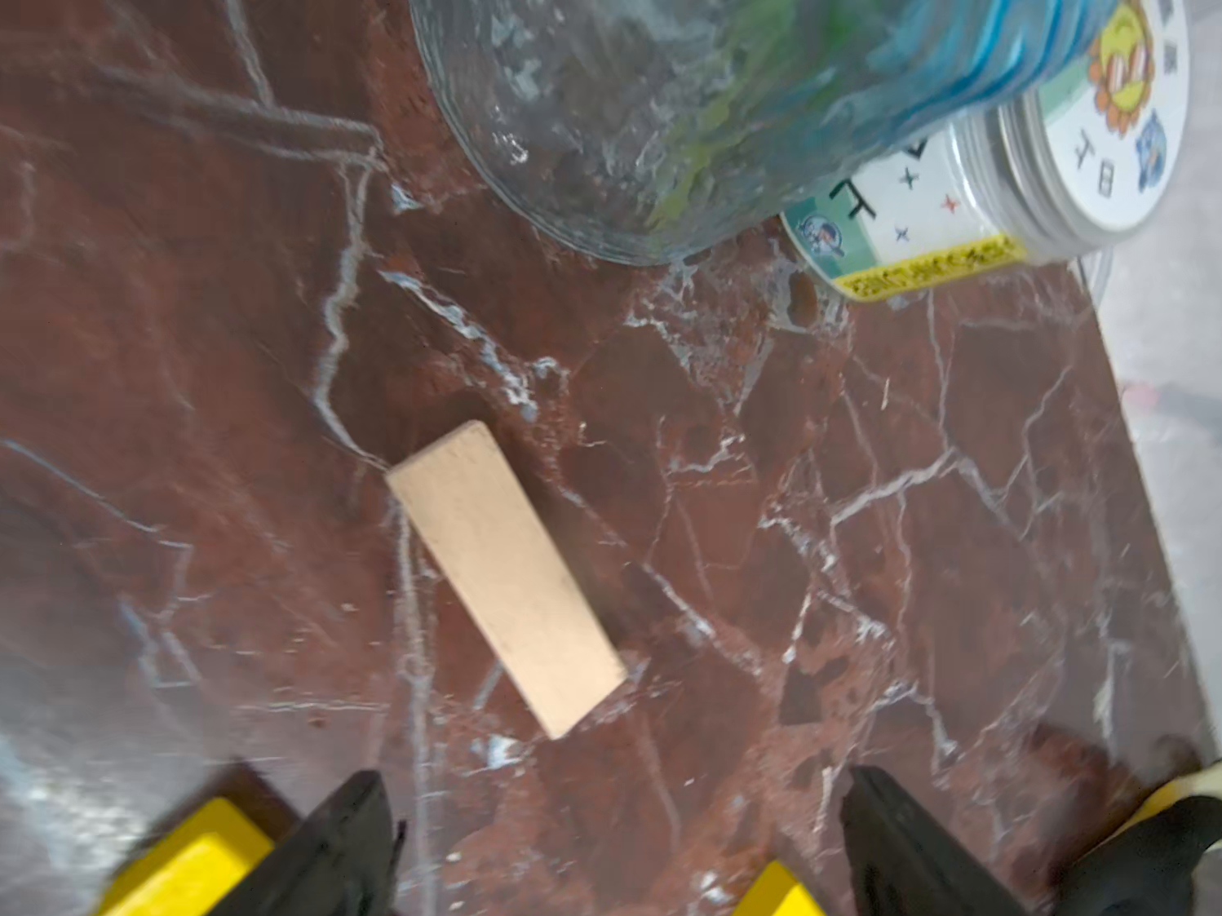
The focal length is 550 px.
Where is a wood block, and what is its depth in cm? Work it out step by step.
Location: (454, 487)
Endpoints: (431, 445), (593, 707)
Span in pixels = √((593 - 431)² + (707 - 445)²) = 308 px
Physical span ≈ 9.0 cm
Depth = focal length · physical span / span in pixels = 550 · 9.0 / 308 = 16.1 cm
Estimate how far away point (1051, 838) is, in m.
0.34
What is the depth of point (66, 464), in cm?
12.4
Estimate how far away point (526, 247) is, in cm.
16.6
